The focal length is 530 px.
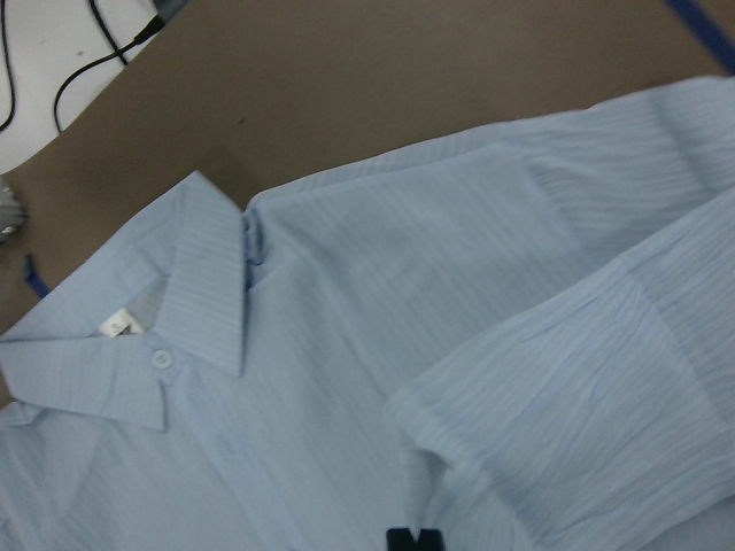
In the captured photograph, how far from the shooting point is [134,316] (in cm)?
34.2

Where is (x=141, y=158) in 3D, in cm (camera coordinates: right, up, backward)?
(-14.3, 7.3, -33.5)

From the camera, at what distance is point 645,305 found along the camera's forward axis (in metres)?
0.23

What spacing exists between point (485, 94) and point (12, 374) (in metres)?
0.36

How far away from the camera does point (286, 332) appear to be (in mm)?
315

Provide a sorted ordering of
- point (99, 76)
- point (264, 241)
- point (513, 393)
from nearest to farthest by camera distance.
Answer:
1. point (513, 393)
2. point (264, 241)
3. point (99, 76)

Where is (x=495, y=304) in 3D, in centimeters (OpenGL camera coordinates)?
(6.7, -1.6, -28.1)

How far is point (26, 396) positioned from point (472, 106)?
0.35 metres

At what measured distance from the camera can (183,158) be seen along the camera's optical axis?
0.33 m

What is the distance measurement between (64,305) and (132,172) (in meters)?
0.10

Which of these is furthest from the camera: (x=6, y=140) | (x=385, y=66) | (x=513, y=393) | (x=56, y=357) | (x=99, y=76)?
(x=6, y=140)

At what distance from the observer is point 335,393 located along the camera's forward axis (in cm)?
30.7

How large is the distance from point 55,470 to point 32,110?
32.0cm

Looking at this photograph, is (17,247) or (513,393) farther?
(17,247)

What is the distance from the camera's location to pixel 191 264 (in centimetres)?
32.8

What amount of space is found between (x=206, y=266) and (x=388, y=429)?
146 mm

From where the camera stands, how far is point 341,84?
0.30 metres

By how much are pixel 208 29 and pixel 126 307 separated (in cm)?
18.1

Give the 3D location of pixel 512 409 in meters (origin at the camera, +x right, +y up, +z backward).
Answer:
(0.058, -0.054, -0.214)

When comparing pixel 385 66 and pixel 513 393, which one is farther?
pixel 385 66

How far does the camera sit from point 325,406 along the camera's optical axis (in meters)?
0.31

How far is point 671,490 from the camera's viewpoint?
230mm

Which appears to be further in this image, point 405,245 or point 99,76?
point 99,76
